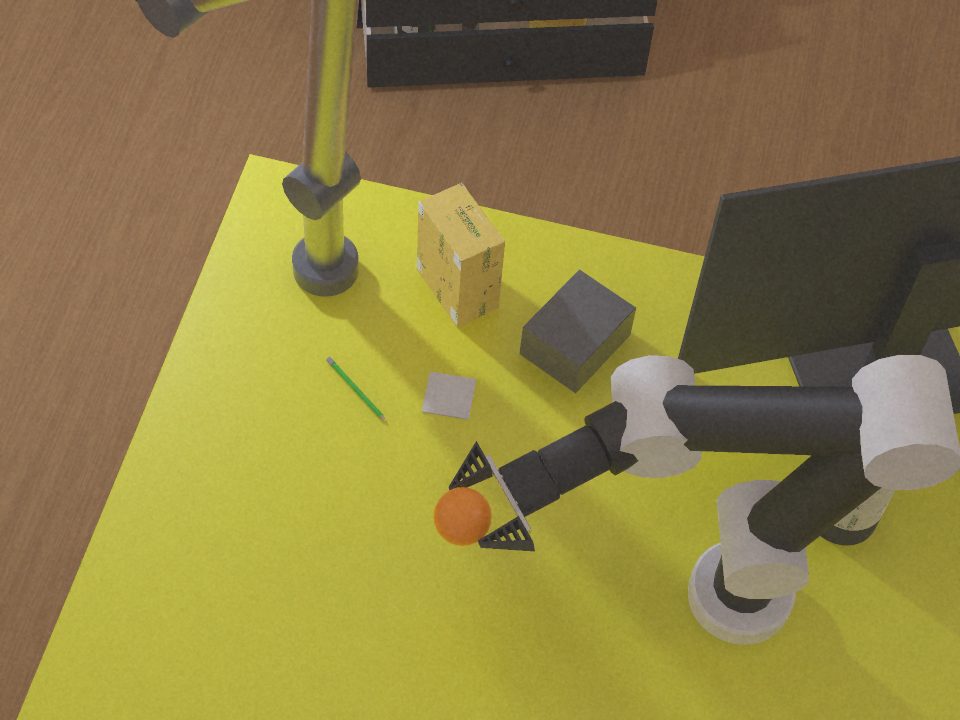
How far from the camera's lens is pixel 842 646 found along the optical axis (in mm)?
2061

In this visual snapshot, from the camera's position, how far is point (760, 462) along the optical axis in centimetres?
219.0

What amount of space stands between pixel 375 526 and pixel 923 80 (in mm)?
1837

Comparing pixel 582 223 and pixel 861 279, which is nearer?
pixel 861 279

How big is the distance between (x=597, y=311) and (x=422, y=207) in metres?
0.257

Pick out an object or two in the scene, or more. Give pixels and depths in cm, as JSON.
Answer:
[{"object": "box", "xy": [459, 254], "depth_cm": 215.9}, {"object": "pencil", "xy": [355, 388], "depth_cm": 221.3}]

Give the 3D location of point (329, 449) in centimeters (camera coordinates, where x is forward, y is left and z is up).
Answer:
(217.1, 18.6, -11.1)

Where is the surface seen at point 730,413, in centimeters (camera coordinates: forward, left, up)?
(183.4, -26.2, -5.6)

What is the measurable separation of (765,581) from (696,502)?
238mm

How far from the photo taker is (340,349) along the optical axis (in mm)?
2251

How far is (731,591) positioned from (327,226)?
678 mm

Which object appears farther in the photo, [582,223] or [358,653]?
[582,223]

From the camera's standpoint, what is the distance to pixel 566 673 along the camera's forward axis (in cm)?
202.7

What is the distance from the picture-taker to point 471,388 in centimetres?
222.5

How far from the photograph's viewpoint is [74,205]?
3.198m

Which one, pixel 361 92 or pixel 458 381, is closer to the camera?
pixel 458 381

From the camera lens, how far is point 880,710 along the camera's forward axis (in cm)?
202.0

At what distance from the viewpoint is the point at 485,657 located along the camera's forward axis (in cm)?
203.3
